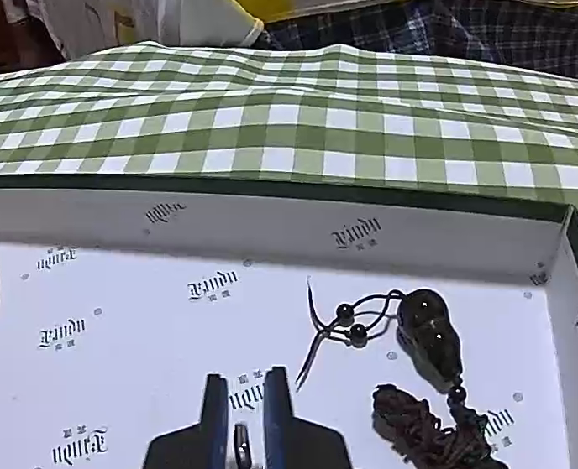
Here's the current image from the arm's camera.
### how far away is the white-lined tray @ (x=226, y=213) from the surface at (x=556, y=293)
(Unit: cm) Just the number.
12.4

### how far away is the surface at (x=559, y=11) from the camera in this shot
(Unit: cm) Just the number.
61.0

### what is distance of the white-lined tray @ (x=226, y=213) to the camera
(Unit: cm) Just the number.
18.8

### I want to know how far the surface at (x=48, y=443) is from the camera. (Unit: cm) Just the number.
14.1

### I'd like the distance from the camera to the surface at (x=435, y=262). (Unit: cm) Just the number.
18.3

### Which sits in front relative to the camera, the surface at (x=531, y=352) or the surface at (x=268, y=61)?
surface at (x=531, y=352)

